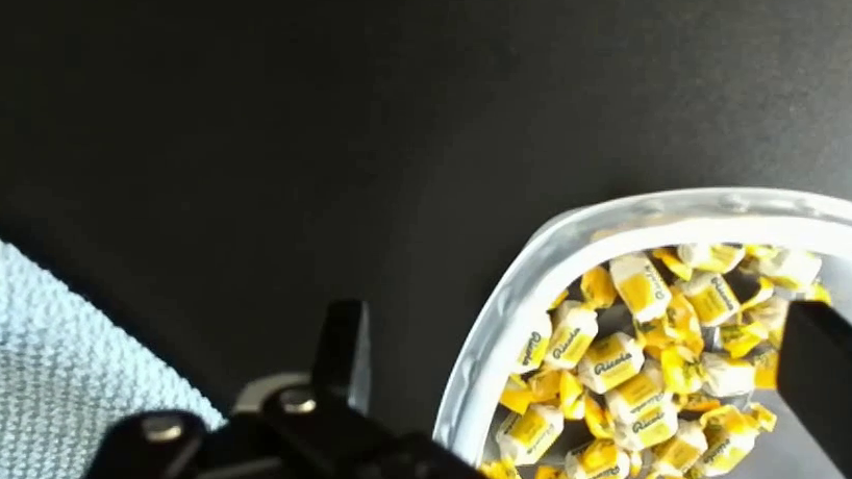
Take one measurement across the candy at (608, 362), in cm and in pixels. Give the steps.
Actual size: about 2.4 cm
Endpoints: (582, 378), (640, 344)
Size in the image = sqrt((640 - 582)^2 + (378 - 344)^2) = 67 px
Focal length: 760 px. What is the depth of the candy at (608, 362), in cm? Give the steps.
Distance = focal length * actual size / size in the image = 760 * 2.4 / 67 = 27.2 cm
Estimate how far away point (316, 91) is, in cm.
22.2
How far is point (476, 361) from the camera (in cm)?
21.4
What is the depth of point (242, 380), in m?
0.265
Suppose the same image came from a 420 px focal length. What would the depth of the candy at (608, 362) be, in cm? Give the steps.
Distance = focal length * actual size / size in the image = 420 * 2.4 / 67 = 15.0 cm
